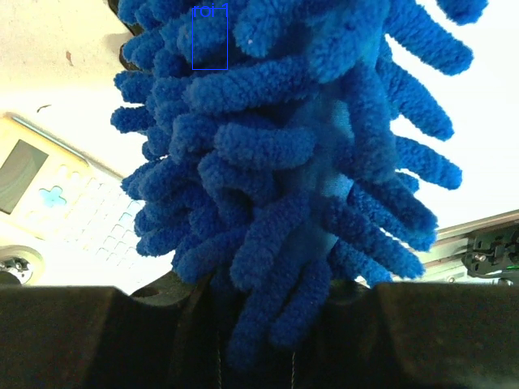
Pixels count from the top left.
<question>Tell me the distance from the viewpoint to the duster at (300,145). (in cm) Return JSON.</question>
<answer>{"estimate_cm": 6.9}</answer>
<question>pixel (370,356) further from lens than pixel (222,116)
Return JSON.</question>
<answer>{"estimate": false}</answer>
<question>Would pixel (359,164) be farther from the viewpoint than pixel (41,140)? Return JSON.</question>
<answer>{"estimate": false}</answer>
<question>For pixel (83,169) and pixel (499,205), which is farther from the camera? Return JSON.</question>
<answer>{"estimate": "pixel (499,205)"}</answer>
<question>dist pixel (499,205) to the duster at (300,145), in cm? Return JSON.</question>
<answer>{"estimate_cm": 49.3}</answer>
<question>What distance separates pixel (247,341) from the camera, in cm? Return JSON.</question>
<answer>{"estimate_cm": 7.2}</answer>
